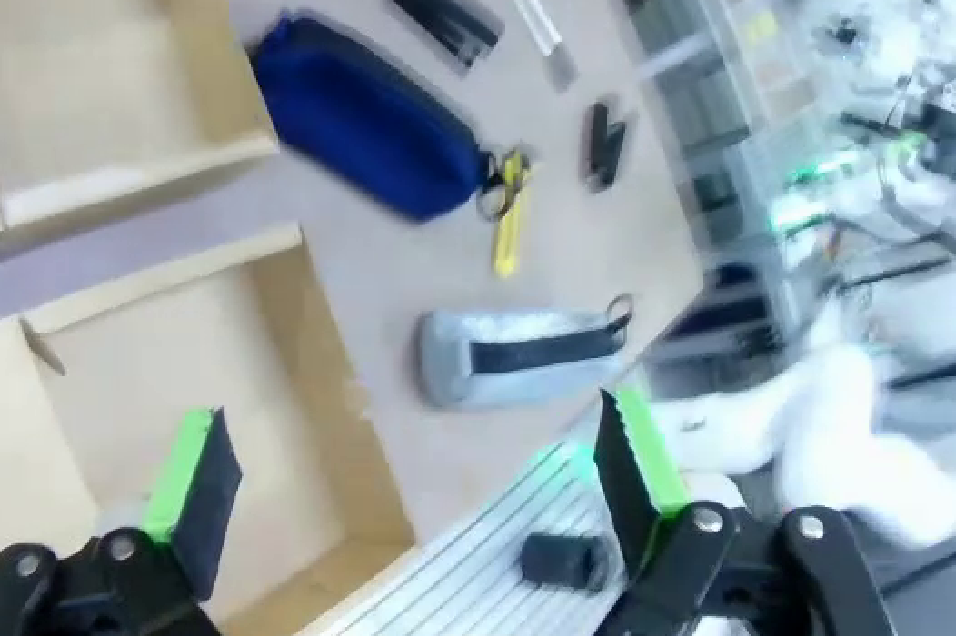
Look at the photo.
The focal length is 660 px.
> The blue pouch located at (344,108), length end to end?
Roughly 209 mm at its longest.
